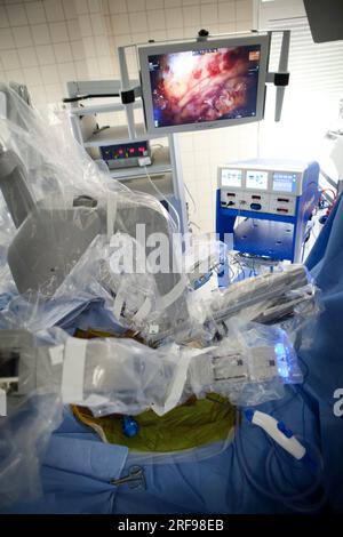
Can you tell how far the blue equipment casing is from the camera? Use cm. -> 187 cm
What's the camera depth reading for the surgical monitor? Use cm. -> 150 cm
